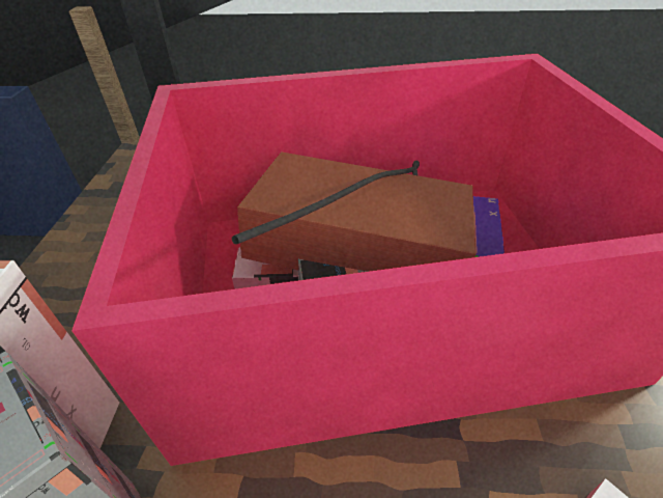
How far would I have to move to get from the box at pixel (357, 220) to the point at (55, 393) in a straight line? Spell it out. Ten inches
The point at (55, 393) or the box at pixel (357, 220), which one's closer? The point at (55, 393)
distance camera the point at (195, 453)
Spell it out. Twelve inches
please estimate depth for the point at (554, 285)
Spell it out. Ten inches
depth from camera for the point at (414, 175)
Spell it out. Seventeen inches
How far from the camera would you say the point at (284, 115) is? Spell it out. Eighteen inches
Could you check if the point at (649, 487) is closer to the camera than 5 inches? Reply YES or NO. NO
